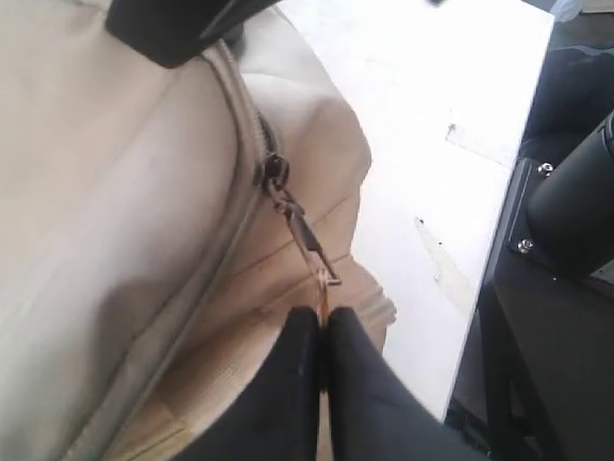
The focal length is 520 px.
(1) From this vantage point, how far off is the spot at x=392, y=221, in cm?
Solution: 34.0 centimetres
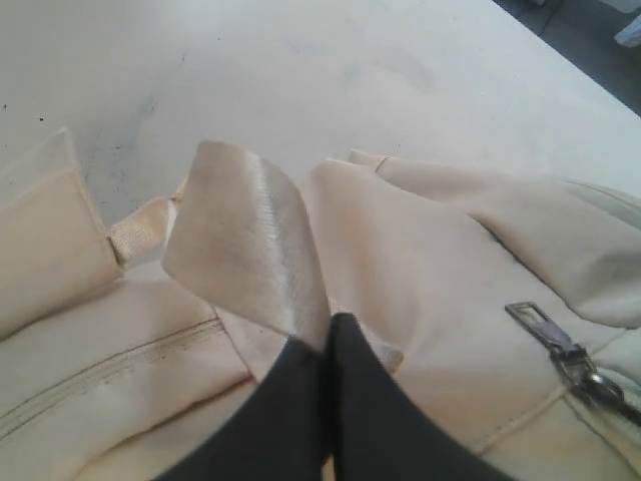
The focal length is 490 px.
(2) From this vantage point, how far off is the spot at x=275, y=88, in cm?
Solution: 41.6 centimetres
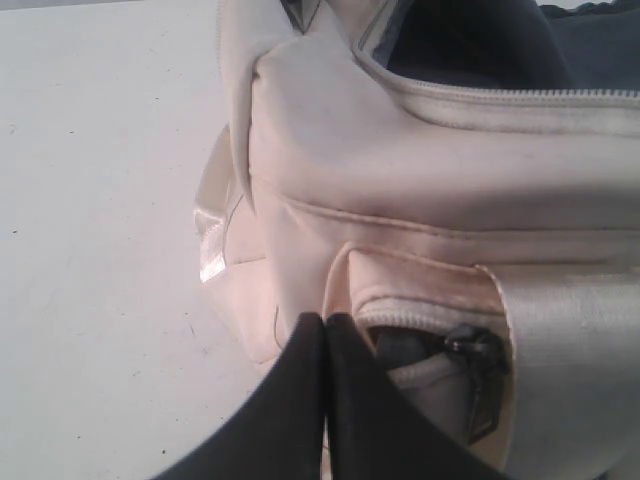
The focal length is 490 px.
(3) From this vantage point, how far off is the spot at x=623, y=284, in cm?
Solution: 11.0 centimetres
